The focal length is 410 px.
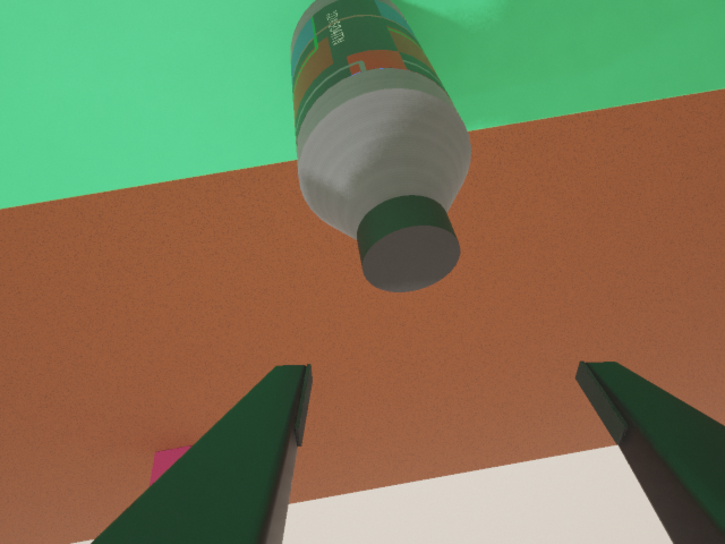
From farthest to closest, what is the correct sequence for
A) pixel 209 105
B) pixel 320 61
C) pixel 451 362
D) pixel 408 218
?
pixel 451 362 → pixel 209 105 → pixel 320 61 → pixel 408 218

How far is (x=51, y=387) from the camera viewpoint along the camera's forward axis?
1.721 metres

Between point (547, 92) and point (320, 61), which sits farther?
point (547, 92)

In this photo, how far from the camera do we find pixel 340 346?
70.94 inches

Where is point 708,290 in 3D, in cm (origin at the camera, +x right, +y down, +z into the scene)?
(160.9, 8.7, 189.1)

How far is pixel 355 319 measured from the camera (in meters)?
1.652

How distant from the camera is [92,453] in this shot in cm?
233.9

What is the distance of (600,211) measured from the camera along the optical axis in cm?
136.3

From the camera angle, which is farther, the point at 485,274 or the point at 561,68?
the point at 485,274

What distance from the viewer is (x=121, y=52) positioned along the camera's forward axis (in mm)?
196

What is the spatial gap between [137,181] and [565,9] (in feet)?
0.852

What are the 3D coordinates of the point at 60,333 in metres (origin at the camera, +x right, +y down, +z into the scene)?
(-1.079, 0.221, 1.454)

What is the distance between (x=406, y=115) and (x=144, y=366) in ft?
6.171

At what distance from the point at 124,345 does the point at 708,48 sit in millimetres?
1782

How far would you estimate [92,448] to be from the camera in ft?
7.471

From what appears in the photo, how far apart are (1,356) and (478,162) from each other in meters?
1.811

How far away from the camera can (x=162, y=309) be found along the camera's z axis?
4.701ft
